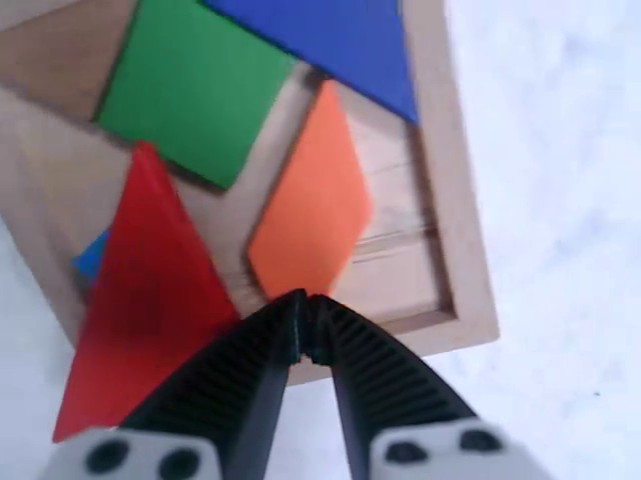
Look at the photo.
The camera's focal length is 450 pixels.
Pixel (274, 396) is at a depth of 107 mm.
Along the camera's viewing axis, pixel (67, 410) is 135 mm out.
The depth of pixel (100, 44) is 109 mm.
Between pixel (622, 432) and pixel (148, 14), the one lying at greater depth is pixel (622, 432).
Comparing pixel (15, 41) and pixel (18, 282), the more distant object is pixel (18, 282).
